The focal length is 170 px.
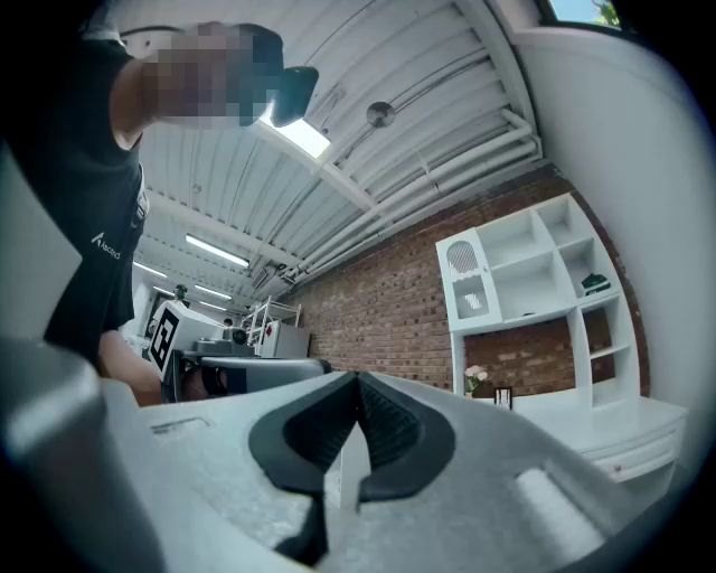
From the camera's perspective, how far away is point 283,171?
1788 mm

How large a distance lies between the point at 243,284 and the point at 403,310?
534.1 cm

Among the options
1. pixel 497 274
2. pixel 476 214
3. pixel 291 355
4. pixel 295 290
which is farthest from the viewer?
pixel 295 290

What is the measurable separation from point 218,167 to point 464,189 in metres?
3.000

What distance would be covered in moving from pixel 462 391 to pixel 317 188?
2.583 meters

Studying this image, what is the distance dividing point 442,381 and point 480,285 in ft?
2.567

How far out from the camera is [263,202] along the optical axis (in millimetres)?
2220

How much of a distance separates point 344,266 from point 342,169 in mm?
1462

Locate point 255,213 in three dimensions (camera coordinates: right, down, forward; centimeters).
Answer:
(-171.7, -121.1, 241.7)

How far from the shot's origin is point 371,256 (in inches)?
91.81

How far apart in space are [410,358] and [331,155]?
207.4cm

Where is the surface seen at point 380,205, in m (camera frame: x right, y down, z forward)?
(0.227, -0.879, 1.726)

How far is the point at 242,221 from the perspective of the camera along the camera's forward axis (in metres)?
2.562

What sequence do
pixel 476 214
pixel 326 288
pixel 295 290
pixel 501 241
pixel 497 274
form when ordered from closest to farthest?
pixel 497 274 < pixel 501 241 < pixel 476 214 < pixel 326 288 < pixel 295 290

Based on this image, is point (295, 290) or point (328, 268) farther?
point (295, 290)

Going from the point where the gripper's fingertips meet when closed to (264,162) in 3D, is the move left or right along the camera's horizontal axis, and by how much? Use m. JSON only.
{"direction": "left", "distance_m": 1.162}

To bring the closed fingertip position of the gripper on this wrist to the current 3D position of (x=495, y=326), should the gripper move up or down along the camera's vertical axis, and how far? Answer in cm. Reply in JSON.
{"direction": "down", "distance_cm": 17.9}

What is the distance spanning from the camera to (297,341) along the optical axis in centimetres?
250.5

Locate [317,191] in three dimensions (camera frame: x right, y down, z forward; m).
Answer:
(-0.575, -1.275, 2.078)

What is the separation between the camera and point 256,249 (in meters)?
3.046

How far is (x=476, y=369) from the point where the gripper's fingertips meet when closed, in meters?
1.198

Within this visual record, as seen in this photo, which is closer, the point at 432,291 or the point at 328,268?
the point at 432,291

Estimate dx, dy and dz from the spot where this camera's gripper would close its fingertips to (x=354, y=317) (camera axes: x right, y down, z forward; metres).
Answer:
(-0.069, 0.343, 2.062)

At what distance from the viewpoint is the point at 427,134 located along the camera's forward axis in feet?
4.216

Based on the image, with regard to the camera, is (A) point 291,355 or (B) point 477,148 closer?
(B) point 477,148

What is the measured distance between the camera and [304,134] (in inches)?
41.51

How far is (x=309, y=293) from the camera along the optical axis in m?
3.368
